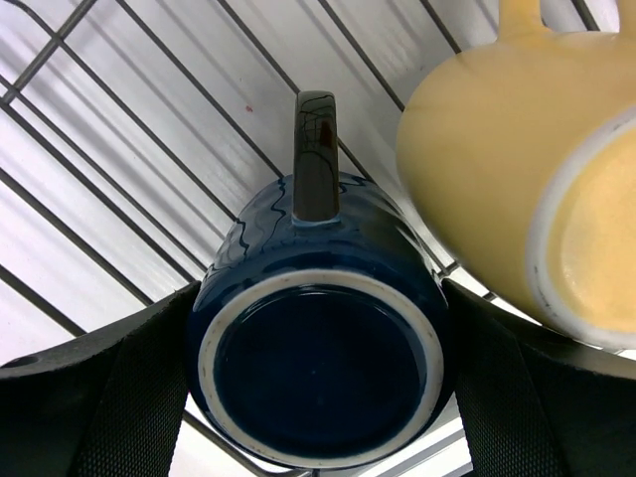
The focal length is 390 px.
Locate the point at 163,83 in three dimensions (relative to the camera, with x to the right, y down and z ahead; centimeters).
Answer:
(-7.5, -7.4, 18.2)

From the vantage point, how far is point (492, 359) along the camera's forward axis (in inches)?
3.76

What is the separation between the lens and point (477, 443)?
10.5cm

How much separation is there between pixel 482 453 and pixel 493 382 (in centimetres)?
2.3

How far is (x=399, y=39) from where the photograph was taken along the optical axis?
0.173 metres

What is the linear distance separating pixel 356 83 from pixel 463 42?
2.00 inches

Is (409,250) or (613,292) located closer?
(613,292)

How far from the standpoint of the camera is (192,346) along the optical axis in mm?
105

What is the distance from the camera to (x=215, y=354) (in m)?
0.104

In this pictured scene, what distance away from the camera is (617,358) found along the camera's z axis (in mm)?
76

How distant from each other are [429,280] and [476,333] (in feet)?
0.063

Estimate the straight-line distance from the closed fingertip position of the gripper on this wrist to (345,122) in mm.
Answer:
84

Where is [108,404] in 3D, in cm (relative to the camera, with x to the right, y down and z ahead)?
(-4.4, 3.4, 7.9)

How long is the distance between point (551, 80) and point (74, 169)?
0.212 metres

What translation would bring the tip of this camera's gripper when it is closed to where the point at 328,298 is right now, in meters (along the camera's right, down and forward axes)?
(0.003, -0.004, -0.050)

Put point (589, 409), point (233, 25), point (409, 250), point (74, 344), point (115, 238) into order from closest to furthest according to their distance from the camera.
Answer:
point (589, 409) → point (74, 344) → point (409, 250) → point (233, 25) → point (115, 238)

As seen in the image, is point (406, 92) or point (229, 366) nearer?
point (229, 366)

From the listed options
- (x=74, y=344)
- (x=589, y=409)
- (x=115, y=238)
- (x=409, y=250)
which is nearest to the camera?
(x=589, y=409)

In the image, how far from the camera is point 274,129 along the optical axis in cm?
18.9

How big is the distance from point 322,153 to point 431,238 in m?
0.109

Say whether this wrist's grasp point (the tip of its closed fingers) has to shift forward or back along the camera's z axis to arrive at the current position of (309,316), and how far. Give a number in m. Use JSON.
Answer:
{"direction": "back", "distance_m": 0.049}

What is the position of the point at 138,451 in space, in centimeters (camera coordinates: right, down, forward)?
(-4.4, 5.0, 9.2)

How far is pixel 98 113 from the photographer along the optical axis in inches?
7.40

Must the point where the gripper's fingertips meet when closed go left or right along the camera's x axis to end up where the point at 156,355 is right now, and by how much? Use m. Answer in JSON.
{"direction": "left", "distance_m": 0.042}

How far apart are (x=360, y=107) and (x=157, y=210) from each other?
0.117 metres

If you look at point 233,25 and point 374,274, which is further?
point 233,25

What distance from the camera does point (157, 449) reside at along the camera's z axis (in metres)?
0.101
